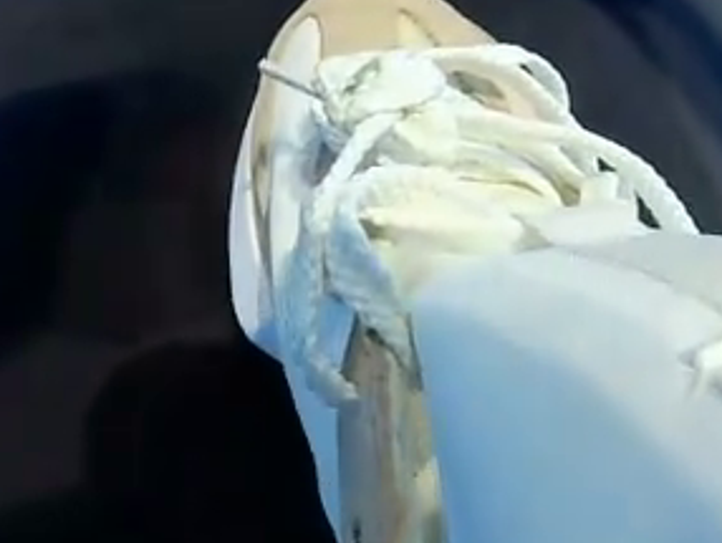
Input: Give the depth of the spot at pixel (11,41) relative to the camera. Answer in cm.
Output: 19.5
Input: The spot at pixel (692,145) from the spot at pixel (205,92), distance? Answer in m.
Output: 0.234
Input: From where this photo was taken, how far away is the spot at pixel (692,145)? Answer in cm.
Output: 23.7
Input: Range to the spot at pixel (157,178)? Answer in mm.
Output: 182
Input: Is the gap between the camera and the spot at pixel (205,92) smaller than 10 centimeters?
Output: no
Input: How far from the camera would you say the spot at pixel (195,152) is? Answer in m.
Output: 0.188
